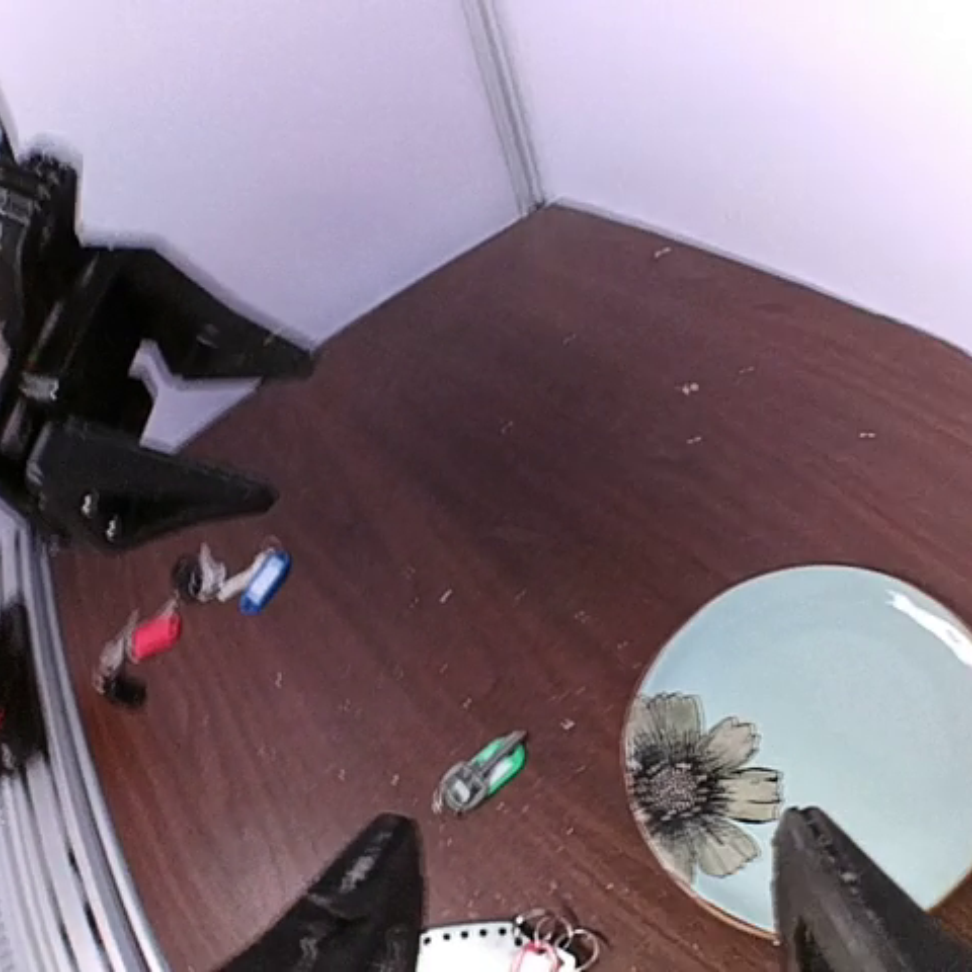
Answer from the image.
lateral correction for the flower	right
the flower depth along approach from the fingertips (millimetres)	165
